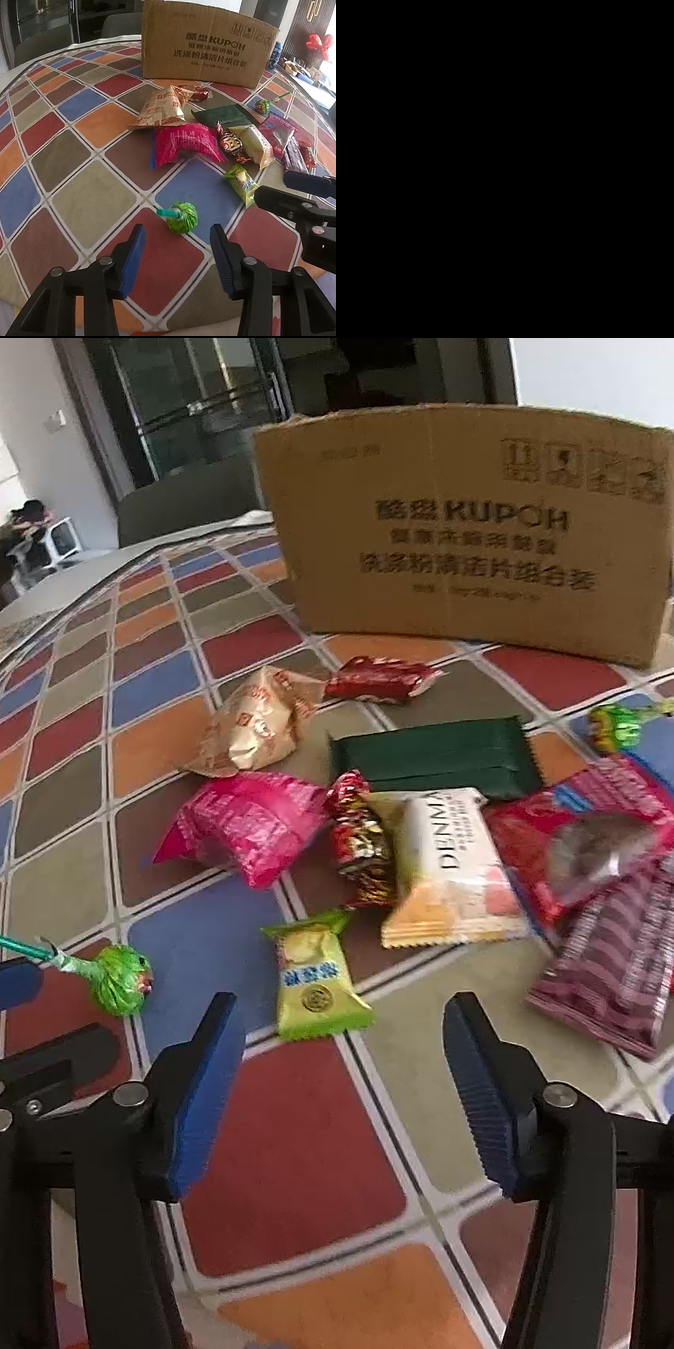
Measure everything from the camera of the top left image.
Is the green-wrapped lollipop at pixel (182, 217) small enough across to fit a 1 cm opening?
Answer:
nope
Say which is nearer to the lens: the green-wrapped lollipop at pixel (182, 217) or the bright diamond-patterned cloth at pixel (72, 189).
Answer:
the green-wrapped lollipop
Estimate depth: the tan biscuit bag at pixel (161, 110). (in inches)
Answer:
6.8 in
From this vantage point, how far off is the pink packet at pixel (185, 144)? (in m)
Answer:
0.156 m
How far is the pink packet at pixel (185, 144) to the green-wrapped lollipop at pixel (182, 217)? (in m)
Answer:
0.068 m
